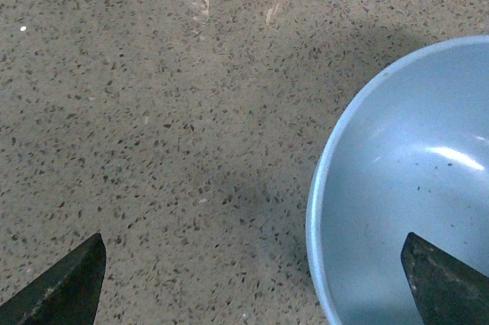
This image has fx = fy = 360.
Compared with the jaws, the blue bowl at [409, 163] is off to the right.
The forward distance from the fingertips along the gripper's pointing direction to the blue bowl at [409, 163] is 6.7 centimetres.
